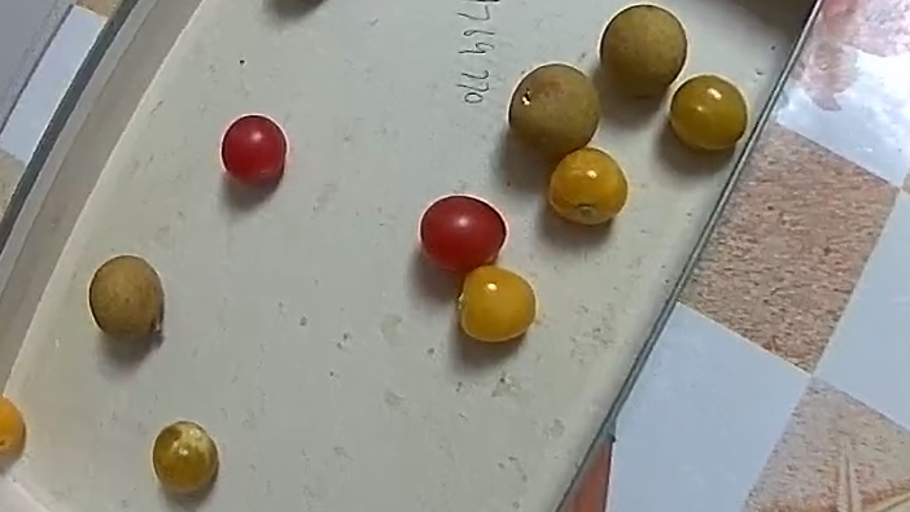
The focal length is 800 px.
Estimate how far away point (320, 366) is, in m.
0.24
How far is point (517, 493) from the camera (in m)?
0.23
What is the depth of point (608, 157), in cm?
22.1
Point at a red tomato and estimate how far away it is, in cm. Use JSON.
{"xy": [459, 232], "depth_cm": 22.1}
